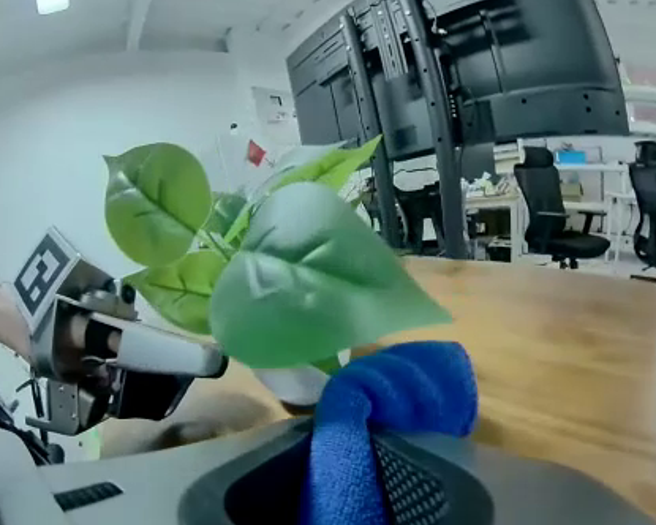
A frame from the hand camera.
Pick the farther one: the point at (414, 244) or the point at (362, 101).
the point at (414, 244)
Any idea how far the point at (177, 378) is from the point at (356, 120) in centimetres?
93.0 cm
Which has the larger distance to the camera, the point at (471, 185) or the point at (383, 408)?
the point at (471, 185)
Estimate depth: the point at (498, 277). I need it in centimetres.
31.9 cm
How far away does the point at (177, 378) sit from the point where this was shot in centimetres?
16.3 cm
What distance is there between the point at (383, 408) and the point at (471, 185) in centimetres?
254.5 cm
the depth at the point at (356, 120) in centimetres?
83.0 cm
